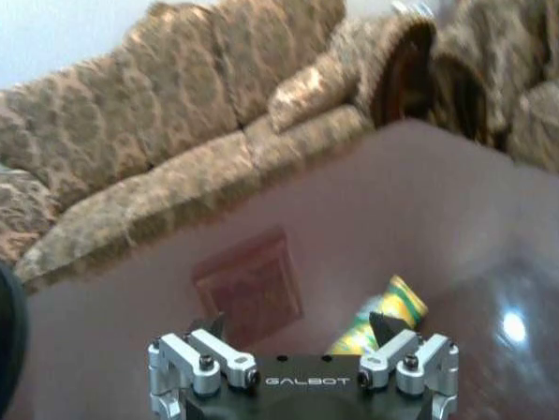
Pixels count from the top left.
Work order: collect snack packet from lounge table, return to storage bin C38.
1. Seen from the camera, which is farther off, point (546, 401) or point (328, 97)? Answer in a sentence.
Ranking point (546, 401) and point (328, 97) by depth, the farther comes out as point (328, 97).
2. For this image, determine the depth of point (513, 414). Roughly is fine. Tell me briefly.
Point (513, 414) appears at a camera distance of 30 cm.
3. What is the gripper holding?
The gripper doesn't appear to be holding anything, though a yellow and green packet lies just beyond it.
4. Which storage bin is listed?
Bin C38
5. What distance is the square inlay at (249, 284) from the camera at? Roughly is fine. Answer in a sentence.
The distance from the camera to the square inlay at (249, 284) is 62 cm.
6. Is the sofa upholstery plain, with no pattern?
No, the sofa upholstery is patterned.
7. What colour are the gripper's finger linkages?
The gripper's finger linkages are silver.
